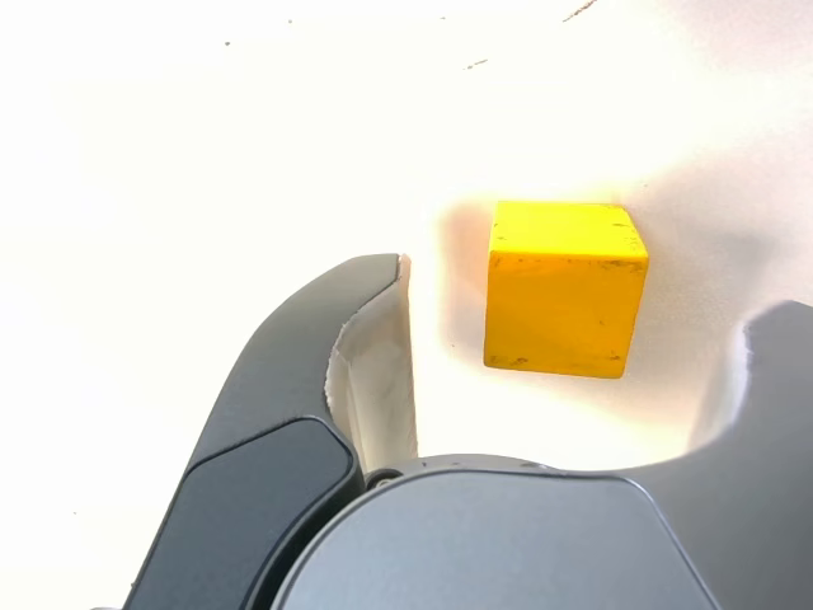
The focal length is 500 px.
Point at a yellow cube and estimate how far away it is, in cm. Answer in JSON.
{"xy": [568, 263], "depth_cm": 12.0}
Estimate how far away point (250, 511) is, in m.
0.063
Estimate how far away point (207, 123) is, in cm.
16.9
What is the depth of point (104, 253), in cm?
20.9
